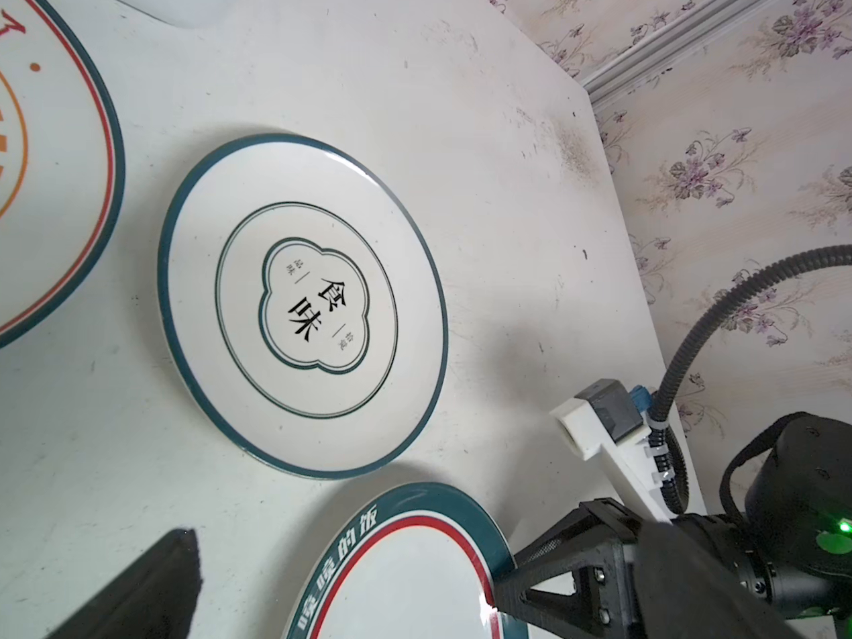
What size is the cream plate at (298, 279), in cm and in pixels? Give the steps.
True size ≈ 17.3 cm
Edge pixels: (241, 138), (362, 472)
Size in pixels = √((362 - 241)² + (472 - 138)²) = 355 px
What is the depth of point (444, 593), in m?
0.268
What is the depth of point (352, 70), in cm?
34.3
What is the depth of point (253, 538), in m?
0.201
